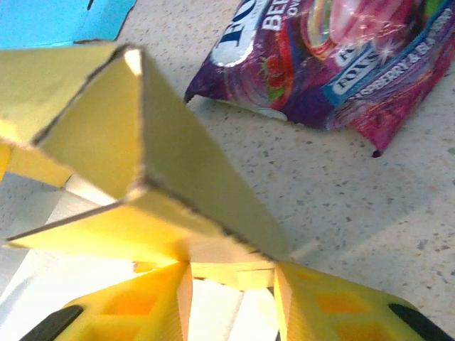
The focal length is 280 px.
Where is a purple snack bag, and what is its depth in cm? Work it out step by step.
Location: (335, 64)
Edge pixels: (193, 78), (440, 78)
Apparent size = 440 − 193 = 247 px
Physical size ≈ 14.3 cm
Depth = focal length × physical size / apparent size = 280 × 14.3 / 247 = 16.2 cm
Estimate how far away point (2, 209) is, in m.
0.28
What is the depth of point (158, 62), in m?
0.26
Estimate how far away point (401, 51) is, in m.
0.13
